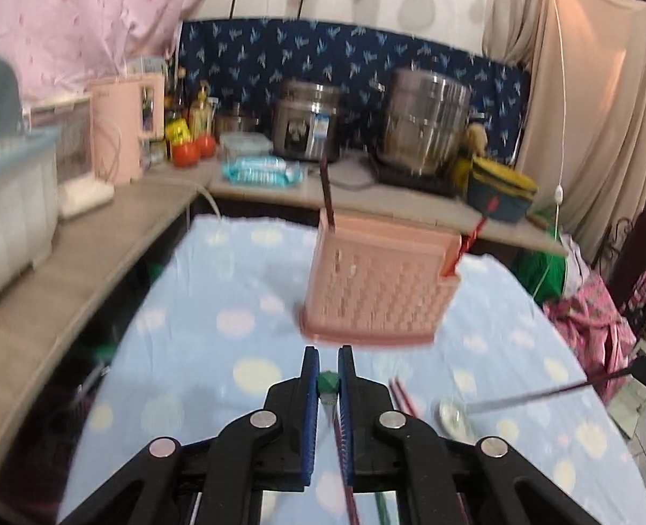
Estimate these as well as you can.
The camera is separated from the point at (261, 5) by 104.0 centimetres.
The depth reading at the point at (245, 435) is 6.9 centimetres.
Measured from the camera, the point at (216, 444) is 6.5 centimetres away.
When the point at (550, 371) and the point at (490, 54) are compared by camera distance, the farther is the point at (490, 54).
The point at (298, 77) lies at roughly 113.3 centimetres from the camera.
